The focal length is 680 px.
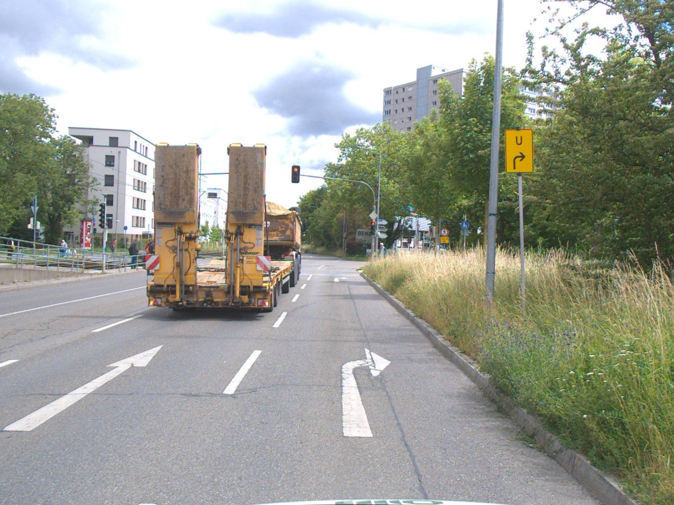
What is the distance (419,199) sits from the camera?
29668 millimetres

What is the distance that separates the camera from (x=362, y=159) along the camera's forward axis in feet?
253

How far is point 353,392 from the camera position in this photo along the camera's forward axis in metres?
7.45

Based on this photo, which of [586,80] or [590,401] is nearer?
[590,401]

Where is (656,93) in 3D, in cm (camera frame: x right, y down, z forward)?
(529, -252, 1114)

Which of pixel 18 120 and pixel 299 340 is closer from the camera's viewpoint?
pixel 299 340

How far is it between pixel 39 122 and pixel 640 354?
79.3 m

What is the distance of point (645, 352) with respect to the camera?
15.5 ft

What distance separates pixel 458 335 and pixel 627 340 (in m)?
4.72

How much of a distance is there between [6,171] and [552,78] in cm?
7166

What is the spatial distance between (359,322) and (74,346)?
5.76 meters

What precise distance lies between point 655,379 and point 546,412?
1088mm

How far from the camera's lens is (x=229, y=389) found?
7453mm

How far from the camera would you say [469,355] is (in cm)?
887

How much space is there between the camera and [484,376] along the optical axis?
300 inches

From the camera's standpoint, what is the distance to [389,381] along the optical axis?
8232 mm

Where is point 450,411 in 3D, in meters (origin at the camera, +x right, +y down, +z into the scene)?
(1.09, 1.46, 6.52)

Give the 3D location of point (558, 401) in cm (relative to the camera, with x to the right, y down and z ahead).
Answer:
(166, 106, 506)

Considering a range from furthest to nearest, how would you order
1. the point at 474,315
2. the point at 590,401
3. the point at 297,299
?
the point at 297,299
the point at 474,315
the point at 590,401

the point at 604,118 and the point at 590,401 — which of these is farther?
the point at 604,118

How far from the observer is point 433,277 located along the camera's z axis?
1537cm

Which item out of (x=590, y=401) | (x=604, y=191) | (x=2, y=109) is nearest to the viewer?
(x=590, y=401)

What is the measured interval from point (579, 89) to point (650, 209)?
224cm
